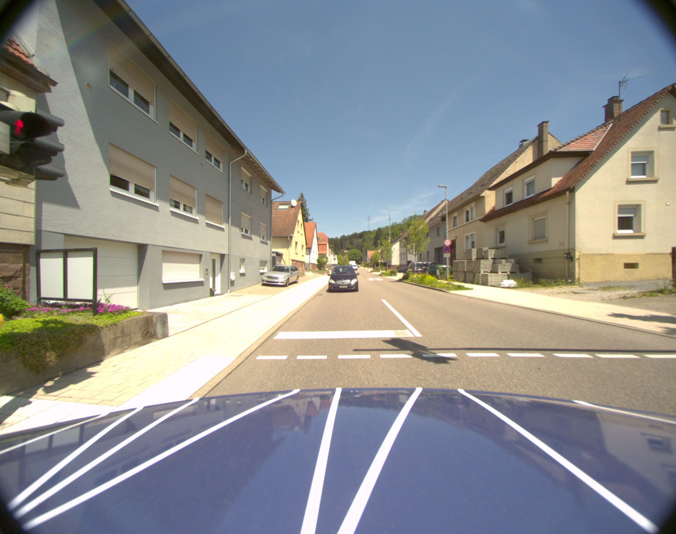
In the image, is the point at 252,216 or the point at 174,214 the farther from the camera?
the point at 252,216

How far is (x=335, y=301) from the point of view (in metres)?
11.2

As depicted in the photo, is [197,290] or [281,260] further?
[281,260]

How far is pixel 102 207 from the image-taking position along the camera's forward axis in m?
6.18

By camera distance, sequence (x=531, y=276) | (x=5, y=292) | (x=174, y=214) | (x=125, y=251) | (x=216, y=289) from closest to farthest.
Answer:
(x=5, y=292) < (x=125, y=251) < (x=174, y=214) < (x=216, y=289) < (x=531, y=276)

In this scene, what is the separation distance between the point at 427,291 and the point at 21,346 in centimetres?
1507

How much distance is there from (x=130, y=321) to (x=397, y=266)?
6010cm

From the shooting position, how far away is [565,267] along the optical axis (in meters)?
12.8

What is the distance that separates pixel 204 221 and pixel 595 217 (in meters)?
19.2

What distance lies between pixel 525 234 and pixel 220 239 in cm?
1872

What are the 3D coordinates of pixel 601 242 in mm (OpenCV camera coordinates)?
(13370, -1370, 12114)

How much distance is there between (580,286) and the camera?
1219 centimetres

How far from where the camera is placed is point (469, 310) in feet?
28.2

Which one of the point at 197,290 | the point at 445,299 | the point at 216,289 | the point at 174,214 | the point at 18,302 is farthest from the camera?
the point at 216,289

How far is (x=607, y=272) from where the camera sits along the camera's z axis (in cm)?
1206

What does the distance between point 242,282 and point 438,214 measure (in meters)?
34.1

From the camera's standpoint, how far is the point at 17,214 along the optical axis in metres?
4.51

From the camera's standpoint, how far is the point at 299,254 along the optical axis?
29288 millimetres

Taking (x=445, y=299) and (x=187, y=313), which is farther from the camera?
(x=445, y=299)

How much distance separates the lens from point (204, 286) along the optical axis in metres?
10.5

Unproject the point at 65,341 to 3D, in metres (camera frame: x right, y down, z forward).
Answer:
(-3.75, 0.98, 3.25)

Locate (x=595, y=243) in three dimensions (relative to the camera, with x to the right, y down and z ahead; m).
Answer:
(13.09, -1.36, 12.15)

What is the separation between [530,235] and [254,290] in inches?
704
